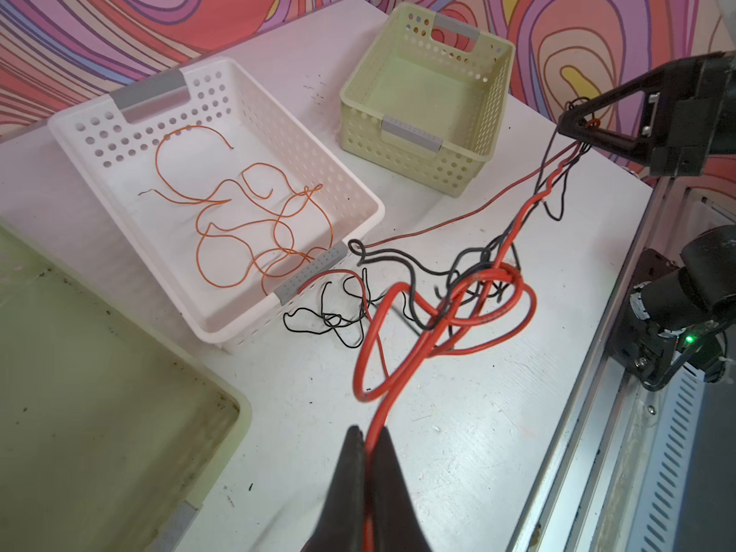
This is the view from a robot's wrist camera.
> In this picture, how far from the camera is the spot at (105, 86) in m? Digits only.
0.457
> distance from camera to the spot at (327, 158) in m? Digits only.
0.348
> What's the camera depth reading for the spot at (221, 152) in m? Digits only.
0.416
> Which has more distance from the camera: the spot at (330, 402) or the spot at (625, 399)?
spot at (625, 399)
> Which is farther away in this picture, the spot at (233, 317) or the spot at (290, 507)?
spot at (233, 317)
